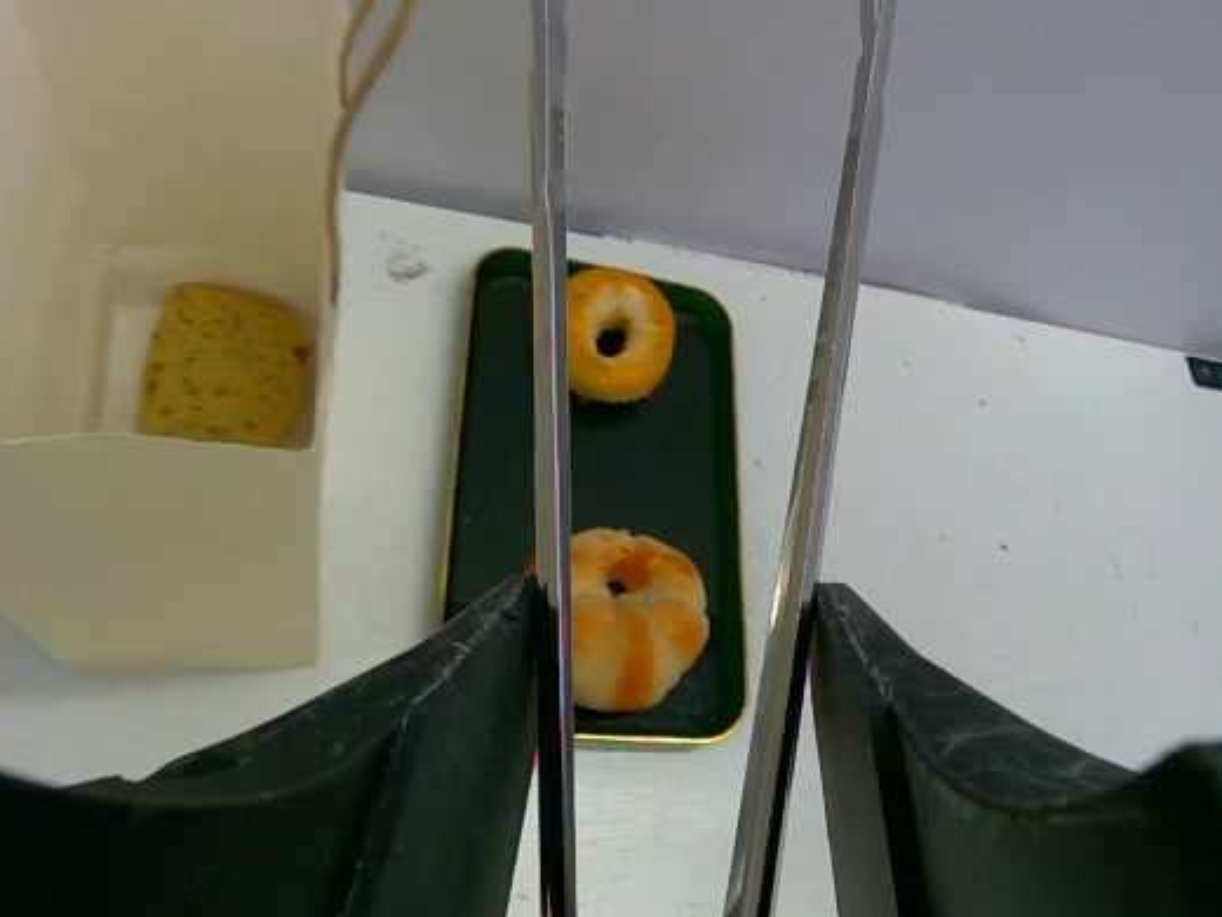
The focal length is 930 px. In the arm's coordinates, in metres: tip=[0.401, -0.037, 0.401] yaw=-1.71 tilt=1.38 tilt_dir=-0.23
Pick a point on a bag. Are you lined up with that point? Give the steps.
Bag: at (172, 99)
Going straight down, the gripper lands at: (399, 854)
Error right in the picture ≈ -0.159 m
Error up in the picture ≈ 0.283 m
Picture right, in the arm's axes = (cos(yaw), sin(yaw)) = (cos(-1.71), sin(-1.71)) = (-0.139, -0.990)
Picture up, in the arm's axes = (-sin(yaw), cos(yaw)) = (0.990, -0.139)
Move = error right · picture right + error up · picture up = -0.159 · (-0.139, -0.990) + 0.283 · (0.990, -0.139) = (0.302, 0.118) m
Target = tip + move = (0.401, -0.037) + (0.302, 0.118) = (0.703, 0.081) m
Length of the move = √(0.302² + 0.118²) = 0.324 m
Lined up (within 0.02 m)? 0.324 ≥ 0.02, so no
